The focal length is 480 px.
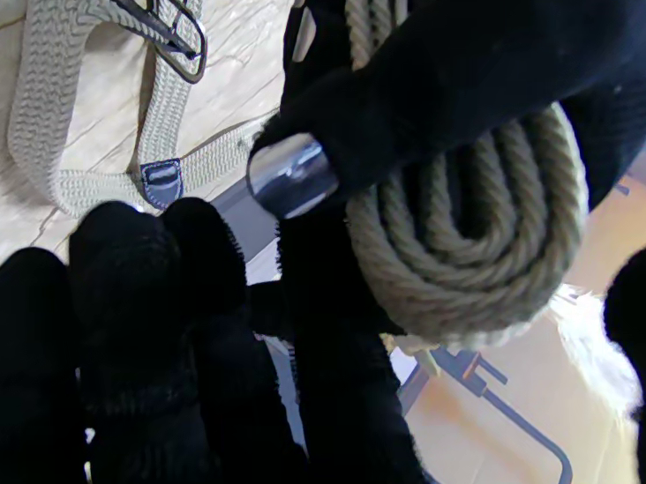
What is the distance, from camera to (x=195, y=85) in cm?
34.4

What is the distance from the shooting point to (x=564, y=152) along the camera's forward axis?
3.89 inches

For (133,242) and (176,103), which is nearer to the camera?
(133,242)

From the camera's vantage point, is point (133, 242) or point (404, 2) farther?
point (404, 2)

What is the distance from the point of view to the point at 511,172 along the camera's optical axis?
10.0cm

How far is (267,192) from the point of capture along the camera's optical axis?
3.51 inches

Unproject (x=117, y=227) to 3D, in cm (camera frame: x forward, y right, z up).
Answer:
(8.1, -3.6, 0.3)

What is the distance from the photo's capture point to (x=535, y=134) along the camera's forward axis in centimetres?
10.0

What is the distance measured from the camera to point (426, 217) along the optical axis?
101 mm

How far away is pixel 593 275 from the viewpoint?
0.660 metres

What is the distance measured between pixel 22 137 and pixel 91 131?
60mm

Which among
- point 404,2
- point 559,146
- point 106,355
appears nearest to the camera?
point 106,355

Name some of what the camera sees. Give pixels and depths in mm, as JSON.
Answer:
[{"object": "coil", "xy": [464, 228], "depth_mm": 103}]

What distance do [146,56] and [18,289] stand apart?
22.7 cm

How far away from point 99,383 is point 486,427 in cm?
46.4

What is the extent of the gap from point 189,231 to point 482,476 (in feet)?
1.425

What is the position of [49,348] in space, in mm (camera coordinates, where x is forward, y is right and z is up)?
(80, -49, -19)

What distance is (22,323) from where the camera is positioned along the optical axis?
0.260 feet
